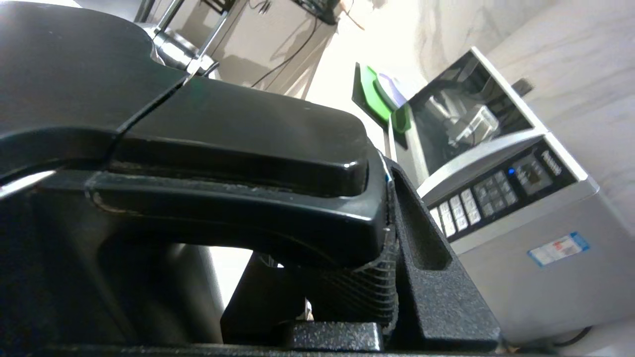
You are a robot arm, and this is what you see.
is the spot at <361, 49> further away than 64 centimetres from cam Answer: Yes
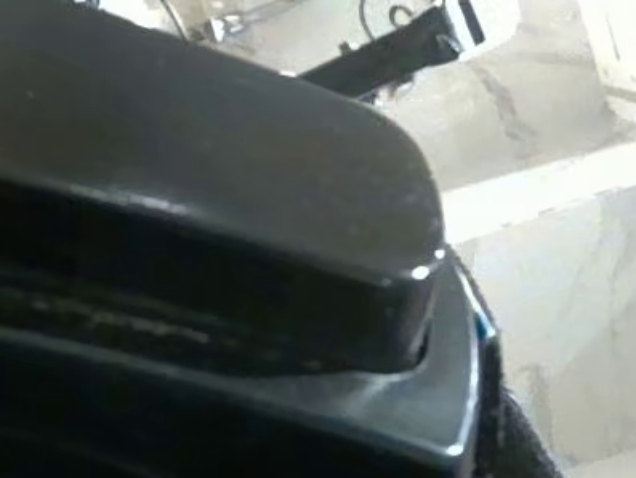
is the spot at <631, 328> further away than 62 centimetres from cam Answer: Yes
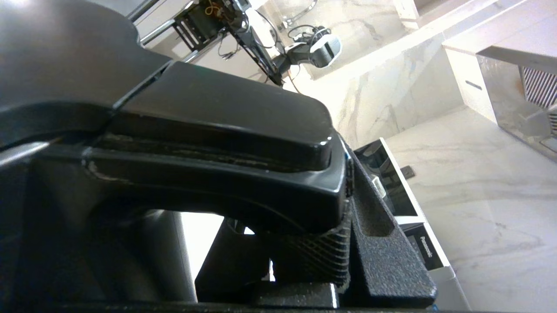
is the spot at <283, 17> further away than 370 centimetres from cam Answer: No
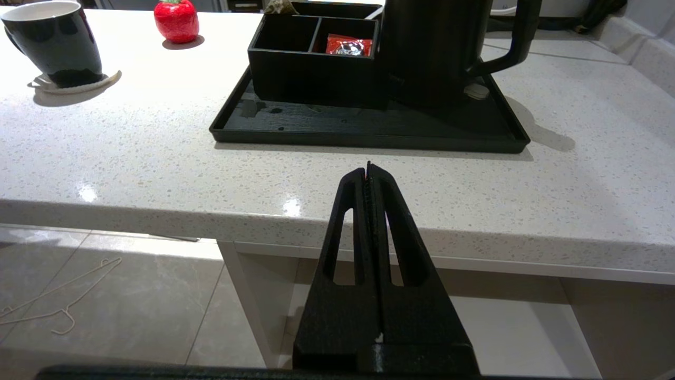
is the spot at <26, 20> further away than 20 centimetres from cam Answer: Yes
